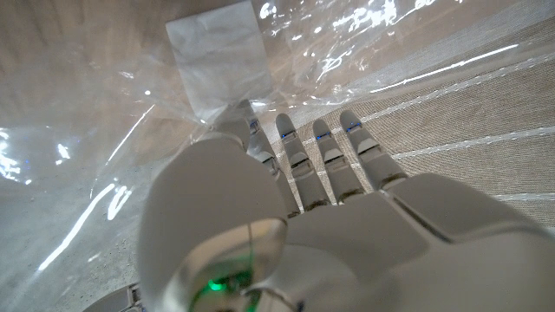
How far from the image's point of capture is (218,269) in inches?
1.75

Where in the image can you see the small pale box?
(217, 52)

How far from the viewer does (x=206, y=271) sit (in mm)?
43

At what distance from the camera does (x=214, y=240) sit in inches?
1.69

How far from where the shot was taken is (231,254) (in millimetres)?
44
